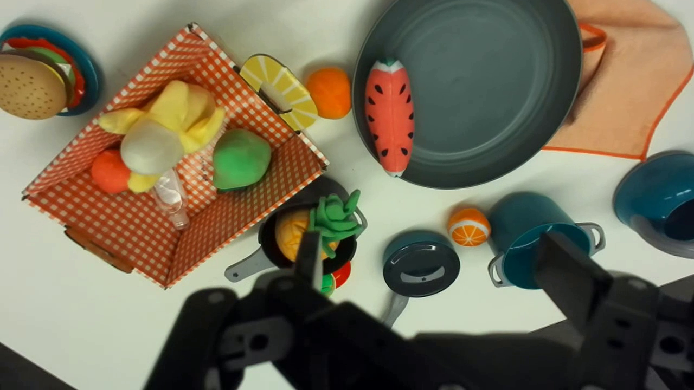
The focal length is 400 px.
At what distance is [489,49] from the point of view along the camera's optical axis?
0.444 metres

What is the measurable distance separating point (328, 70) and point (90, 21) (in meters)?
0.248

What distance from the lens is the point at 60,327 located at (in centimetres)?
64.7

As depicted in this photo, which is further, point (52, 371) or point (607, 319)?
point (52, 371)

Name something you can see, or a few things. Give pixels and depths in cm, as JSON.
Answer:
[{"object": "plate", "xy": [482, 71], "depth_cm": 45.7}, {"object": "plush watermelon", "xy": [392, 116], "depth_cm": 42.7}, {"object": "red-checked basket", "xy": [239, 210], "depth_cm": 46.7}]

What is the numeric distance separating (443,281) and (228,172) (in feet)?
1.174

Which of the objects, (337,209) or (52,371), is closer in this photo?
(337,209)

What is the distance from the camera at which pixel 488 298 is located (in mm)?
678

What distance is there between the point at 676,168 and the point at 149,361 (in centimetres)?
86.6

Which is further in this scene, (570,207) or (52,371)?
(52,371)

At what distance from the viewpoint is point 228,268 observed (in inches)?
20.21

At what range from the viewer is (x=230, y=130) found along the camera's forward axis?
1.474ft

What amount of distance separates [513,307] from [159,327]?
604 millimetres

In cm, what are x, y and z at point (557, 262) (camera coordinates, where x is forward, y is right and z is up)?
(14.3, 7.5, -2.4)

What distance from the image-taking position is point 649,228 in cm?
52.8

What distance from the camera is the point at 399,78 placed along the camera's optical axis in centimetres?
40.1

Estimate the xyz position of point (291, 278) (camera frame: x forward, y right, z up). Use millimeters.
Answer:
(119, -17, -25)

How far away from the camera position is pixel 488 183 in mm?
547
